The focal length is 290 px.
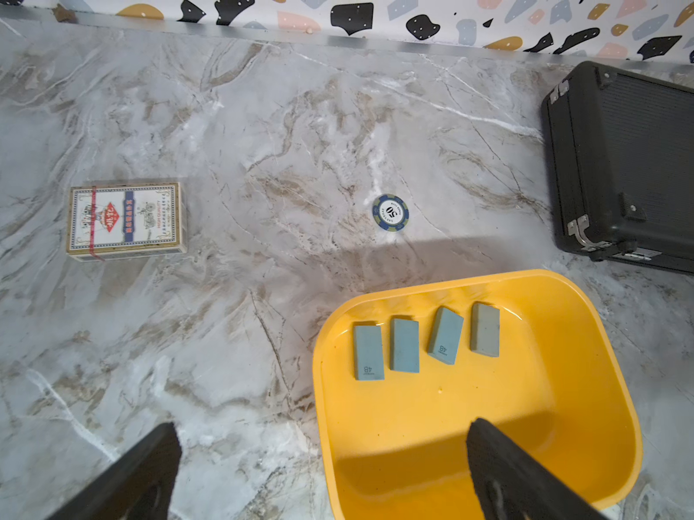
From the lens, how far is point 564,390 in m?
0.284

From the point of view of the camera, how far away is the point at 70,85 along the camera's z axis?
28.0 cm

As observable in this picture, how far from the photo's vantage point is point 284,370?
9.83 inches

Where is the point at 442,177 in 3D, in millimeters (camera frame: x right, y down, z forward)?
(107, -87, 349)

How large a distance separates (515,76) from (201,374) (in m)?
0.511

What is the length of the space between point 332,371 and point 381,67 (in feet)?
1.131

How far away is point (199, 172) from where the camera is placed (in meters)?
0.284

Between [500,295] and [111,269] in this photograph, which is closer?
[111,269]

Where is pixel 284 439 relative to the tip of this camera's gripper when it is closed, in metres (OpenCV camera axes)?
(-0.045, 0.086, 0.141)

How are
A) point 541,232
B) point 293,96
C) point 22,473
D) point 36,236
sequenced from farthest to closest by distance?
point 541,232 > point 293,96 > point 36,236 > point 22,473

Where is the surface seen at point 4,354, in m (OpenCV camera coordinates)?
(-0.270, 0.069, 0.205)

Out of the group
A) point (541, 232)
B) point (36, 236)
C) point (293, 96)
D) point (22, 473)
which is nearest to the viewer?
point (22, 473)

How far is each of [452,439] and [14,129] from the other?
0.487 meters

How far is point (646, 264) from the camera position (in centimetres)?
35.6

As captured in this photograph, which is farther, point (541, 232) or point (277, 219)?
point (541, 232)

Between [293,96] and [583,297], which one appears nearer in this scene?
[583,297]

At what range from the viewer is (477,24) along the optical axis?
1.406 ft

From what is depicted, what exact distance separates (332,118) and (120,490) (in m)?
0.343

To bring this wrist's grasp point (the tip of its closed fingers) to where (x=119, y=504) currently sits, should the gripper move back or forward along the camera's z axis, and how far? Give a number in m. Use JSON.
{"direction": "back", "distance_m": 0.031}

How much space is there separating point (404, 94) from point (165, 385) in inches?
15.36

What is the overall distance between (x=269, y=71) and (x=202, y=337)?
0.940 feet

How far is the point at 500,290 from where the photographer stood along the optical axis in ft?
0.933

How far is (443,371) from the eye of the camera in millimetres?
277

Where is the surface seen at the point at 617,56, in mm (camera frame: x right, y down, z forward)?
(423, -301, 512)

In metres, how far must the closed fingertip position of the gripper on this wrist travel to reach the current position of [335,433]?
0.170

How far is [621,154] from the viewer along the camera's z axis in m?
0.327

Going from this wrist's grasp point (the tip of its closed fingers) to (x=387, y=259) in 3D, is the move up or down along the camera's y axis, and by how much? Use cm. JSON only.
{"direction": "up", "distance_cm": 5.3}
